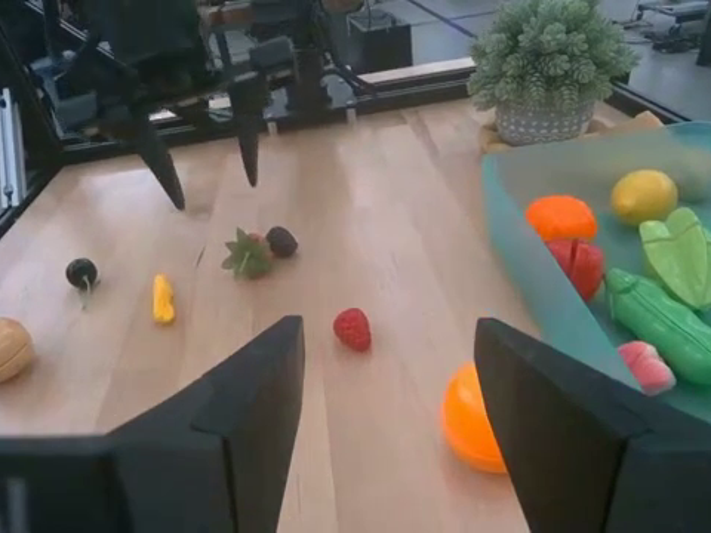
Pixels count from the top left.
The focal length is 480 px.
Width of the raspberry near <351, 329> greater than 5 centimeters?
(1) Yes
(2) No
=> 2
